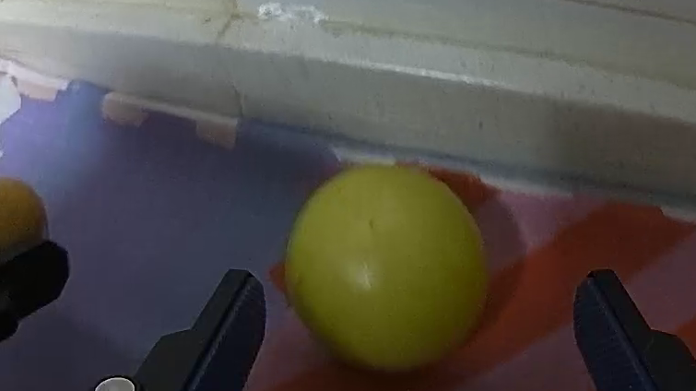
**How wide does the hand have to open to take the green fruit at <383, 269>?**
0.045 m

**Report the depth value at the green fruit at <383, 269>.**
0.113 m

